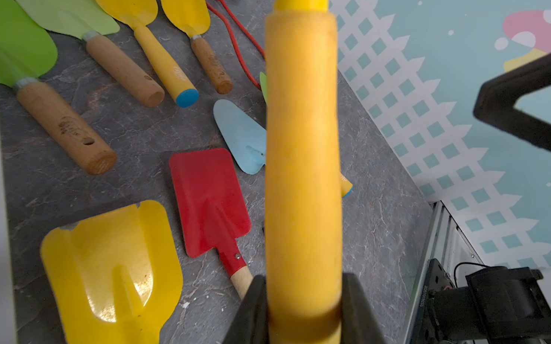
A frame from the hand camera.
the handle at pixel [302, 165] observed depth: 0.065 metres
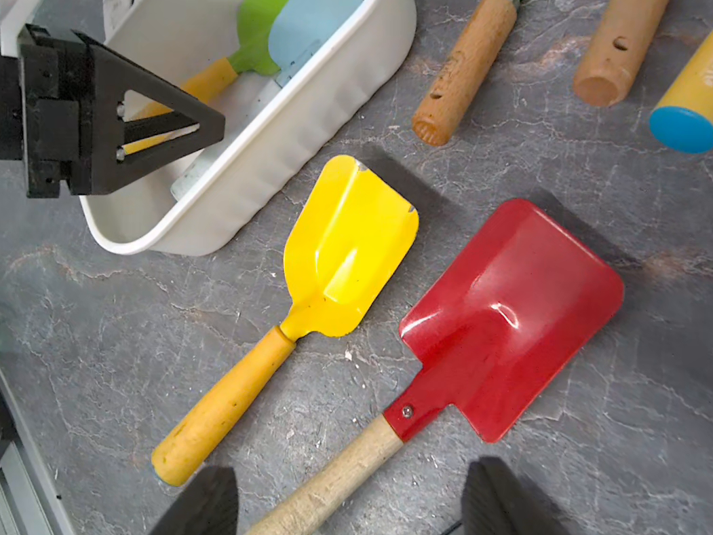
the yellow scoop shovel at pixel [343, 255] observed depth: 0.263 metres
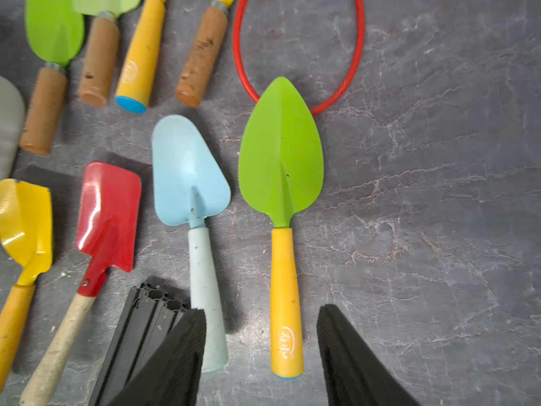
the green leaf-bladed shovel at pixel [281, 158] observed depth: 0.194 metres
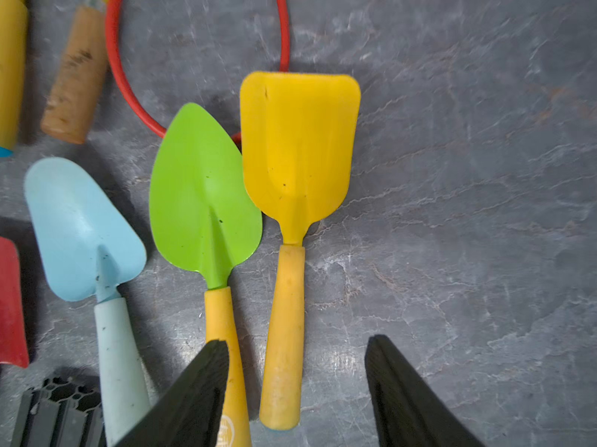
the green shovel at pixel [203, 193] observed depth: 0.174 metres
